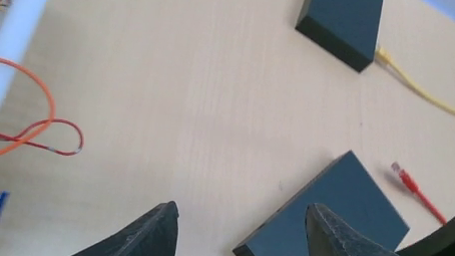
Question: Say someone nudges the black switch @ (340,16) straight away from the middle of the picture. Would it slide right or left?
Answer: Right.

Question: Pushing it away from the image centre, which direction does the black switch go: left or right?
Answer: Right.

